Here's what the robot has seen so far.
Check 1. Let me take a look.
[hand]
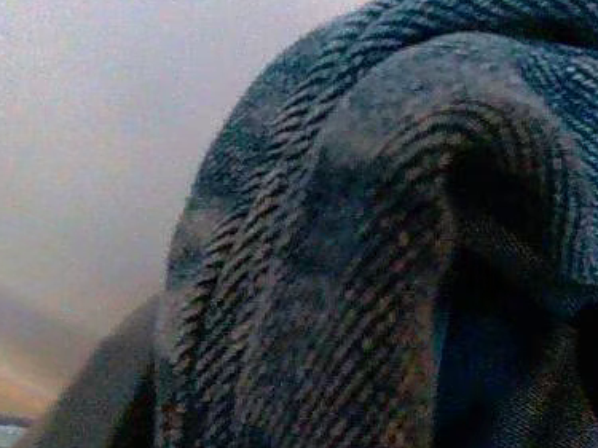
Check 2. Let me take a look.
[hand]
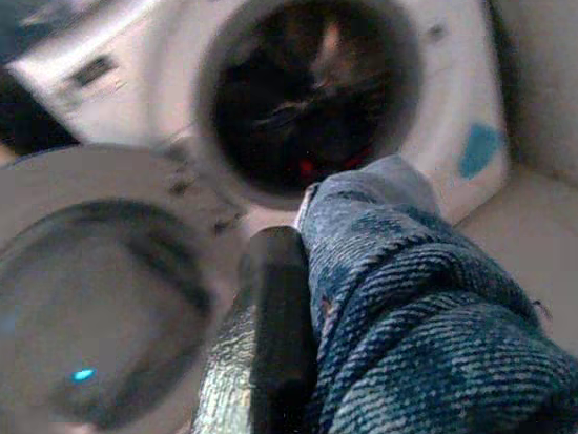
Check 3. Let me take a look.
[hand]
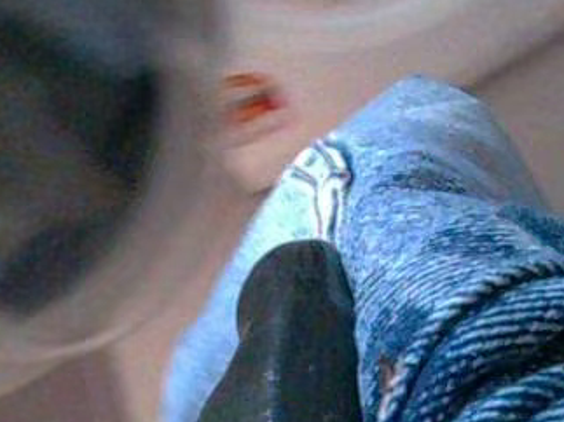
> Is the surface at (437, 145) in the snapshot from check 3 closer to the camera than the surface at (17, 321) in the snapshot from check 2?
Yes.
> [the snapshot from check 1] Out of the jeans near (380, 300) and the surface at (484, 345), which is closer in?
The jeans near (380, 300).
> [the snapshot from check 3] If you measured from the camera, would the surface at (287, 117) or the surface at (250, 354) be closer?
The surface at (250, 354).
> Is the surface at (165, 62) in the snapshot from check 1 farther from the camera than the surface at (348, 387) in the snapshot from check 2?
Yes.
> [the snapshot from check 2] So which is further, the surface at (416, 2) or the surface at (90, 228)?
The surface at (416, 2).
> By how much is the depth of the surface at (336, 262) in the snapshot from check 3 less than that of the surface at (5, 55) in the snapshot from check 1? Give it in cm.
23.4 cm.
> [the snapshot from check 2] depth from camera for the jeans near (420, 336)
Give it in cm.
5.5 cm.
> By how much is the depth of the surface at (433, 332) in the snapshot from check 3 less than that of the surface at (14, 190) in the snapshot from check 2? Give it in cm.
34.7 cm.
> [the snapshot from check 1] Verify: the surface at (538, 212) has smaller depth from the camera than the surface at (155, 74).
Yes.
